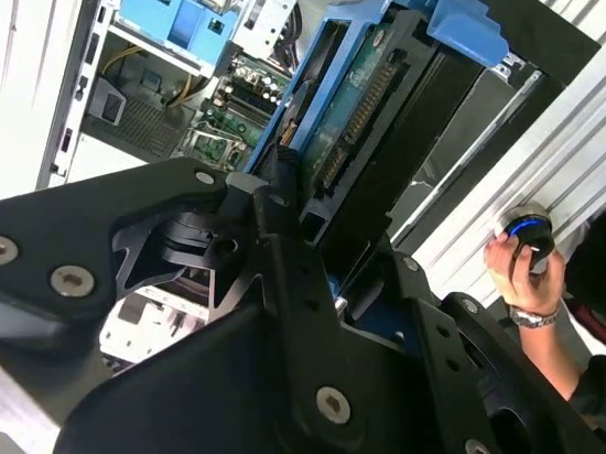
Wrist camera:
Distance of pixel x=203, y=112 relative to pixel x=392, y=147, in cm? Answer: About 45.6 cm apart.
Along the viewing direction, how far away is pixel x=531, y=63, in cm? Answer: I'd estimate 33.8 cm.
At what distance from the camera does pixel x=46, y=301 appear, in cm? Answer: About 6.2 cm.
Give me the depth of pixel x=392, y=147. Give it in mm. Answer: It's about 115 mm away.
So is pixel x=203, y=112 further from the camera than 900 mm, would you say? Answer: No
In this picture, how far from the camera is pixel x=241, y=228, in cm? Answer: About 11.2 cm from the camera.
